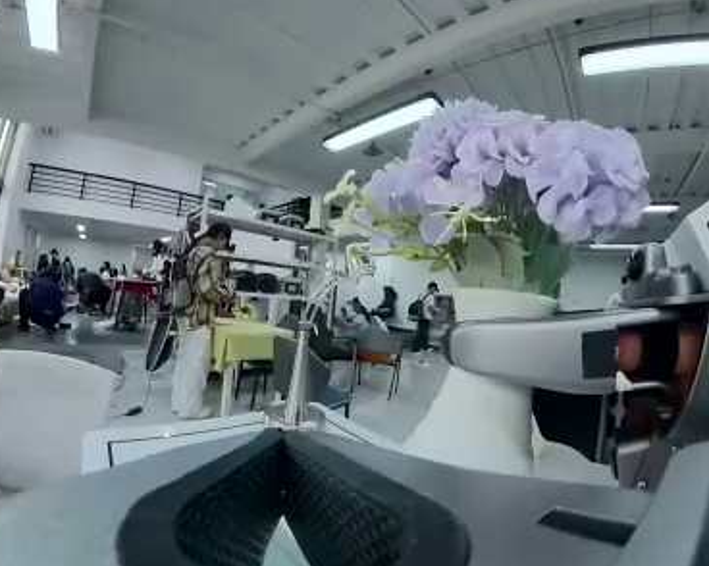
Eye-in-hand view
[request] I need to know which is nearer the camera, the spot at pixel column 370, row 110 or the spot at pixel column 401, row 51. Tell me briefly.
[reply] The spot at pixel column 401, row 51, I think.
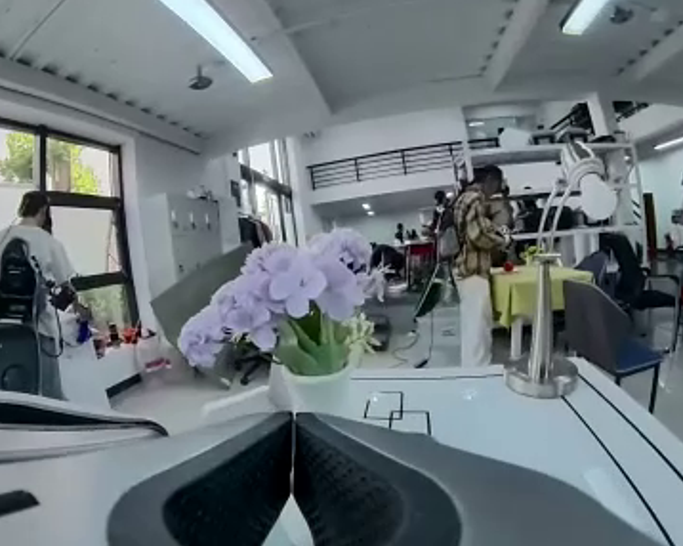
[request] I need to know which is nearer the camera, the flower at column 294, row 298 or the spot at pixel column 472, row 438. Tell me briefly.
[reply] The flower at column 294, row 298, I think.
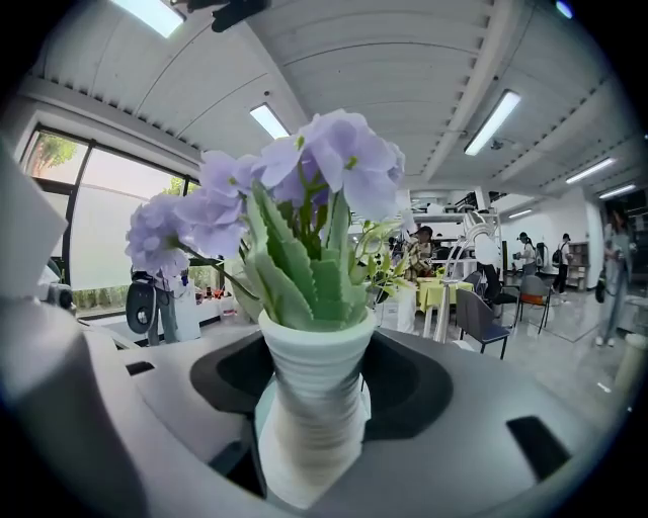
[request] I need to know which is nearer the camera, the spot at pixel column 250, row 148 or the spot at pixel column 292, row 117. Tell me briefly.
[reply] The spot at pixel column 292, row 117, I think.
